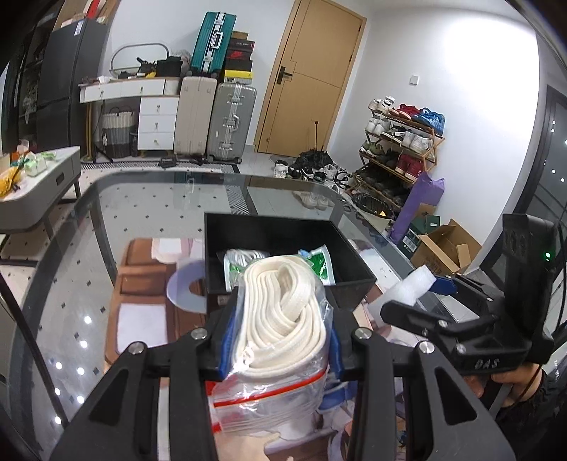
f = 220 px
[INFO] camera-to-point at (437, 213) distance: 135cm
[INFO] the point at (376, 354) vs the point at (241, 133) nearer camera: the point at (376, 354)
[INFO] the point at (338, 166) distance to camera: 224cm
[INFO] the point at (235, 116) depth estimate: 162cm
[INFO] range the point at (241, 133) to the point at (338, 166): 110cm
